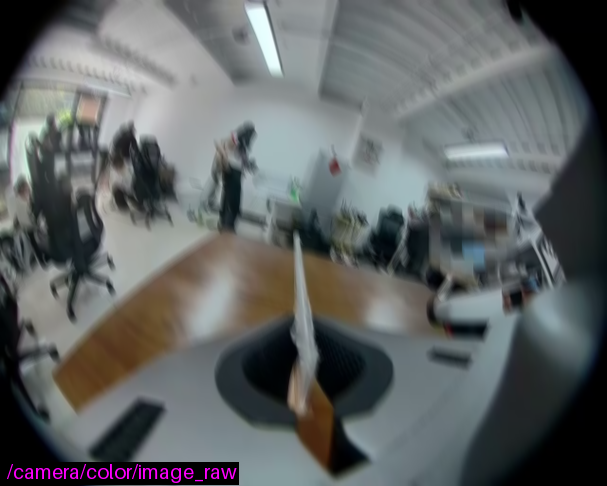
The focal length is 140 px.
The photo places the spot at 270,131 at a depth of 7.4 feet.
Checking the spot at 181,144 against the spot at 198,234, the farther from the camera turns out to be the spot at 181,144.
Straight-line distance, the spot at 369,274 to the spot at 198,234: 6.9 feet.
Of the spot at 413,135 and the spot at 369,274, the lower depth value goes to the spot at 369,274.
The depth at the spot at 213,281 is 0.9 feet.
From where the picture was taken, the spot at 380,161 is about 7.5 feet away.
